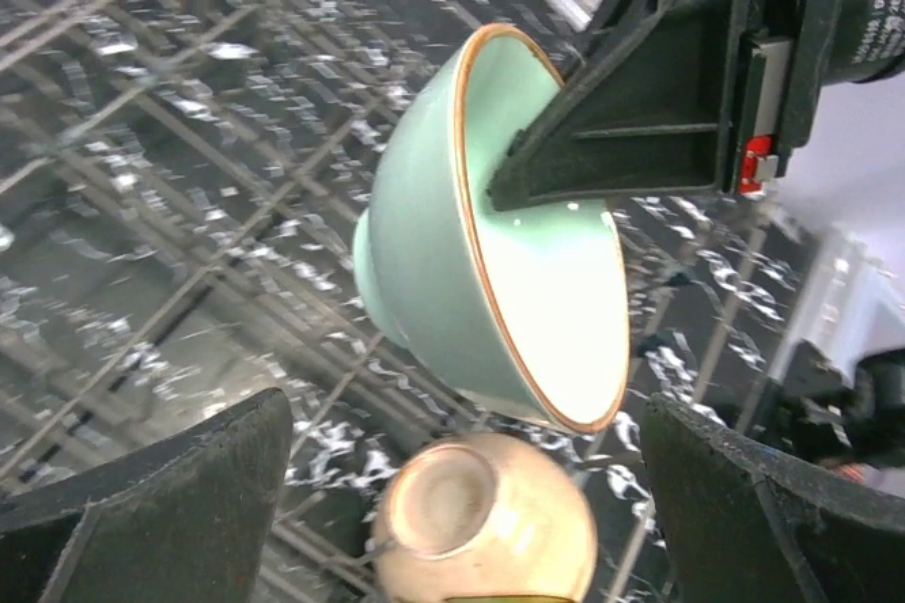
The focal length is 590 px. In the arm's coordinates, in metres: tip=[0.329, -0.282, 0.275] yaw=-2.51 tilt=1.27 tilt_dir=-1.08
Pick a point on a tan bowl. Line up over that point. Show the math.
Tan bowl: pixel (485, 523)
Going straight down, the gripper lands at: (303, 492)
Error right in the image ~ 0.059 m
Error up in the image ~ -0.024 m
Image right, in the arm's axes = (cos(yaw), sin(yaw)) = (cos(-2.51), sin(-2.51)) = (-0.807, -0.590)
Image up, in the arm's axes = (-sin(yaw), cos(yaw)) = (0.590, -0.807)
Move = error right * image right + error up * image up = 0.059 * (-0.807, -0.590) + (-0.024) * (0.590, -0.807) = (-0.062, -0.015) m
Goal = tip + move = (0.329, -0.282) + (-0.062, -0.015) = (0.267, -0.297) m
Length of the move = sqrt((-0.062)**2 + (-0.015)**2) = 0.064 m
Lined up before moving (within 0.02 m)? 0.064 >= 0.02, so no
